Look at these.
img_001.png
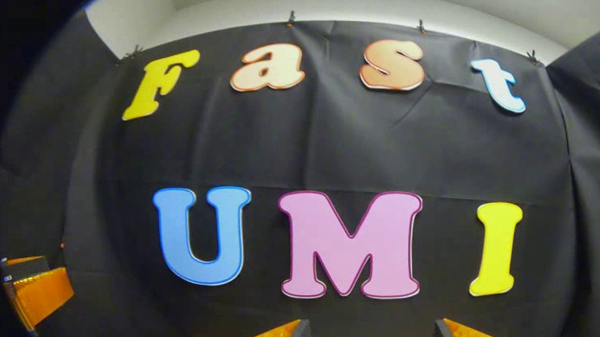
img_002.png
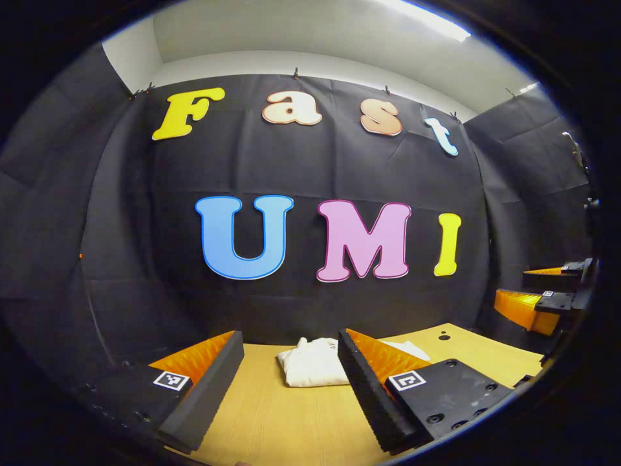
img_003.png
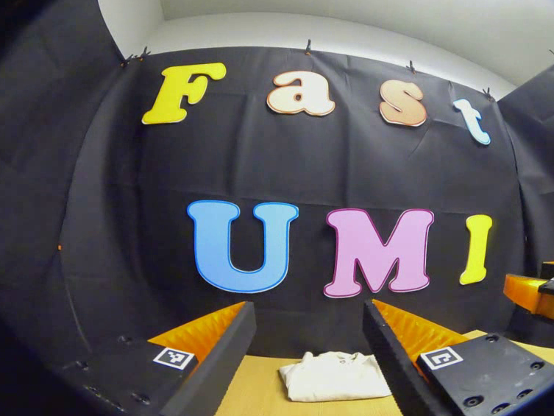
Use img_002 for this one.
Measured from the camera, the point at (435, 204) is 76.5 centimeters away.
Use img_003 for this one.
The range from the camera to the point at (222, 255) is 68.2 centimeters.
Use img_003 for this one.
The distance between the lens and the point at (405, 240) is 65.9 centimeters.
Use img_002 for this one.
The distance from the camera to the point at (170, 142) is 61.4 centimeters.
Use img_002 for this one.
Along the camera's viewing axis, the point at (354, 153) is 72.0 centimeters out.
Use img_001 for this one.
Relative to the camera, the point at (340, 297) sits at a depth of 54.9 centimeters.
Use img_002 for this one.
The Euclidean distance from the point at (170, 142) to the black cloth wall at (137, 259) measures 54.8 centimeters.
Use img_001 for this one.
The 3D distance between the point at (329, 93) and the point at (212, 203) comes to 46.5 centimeters.
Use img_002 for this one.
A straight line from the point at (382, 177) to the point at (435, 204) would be 28.3 centimeters long.
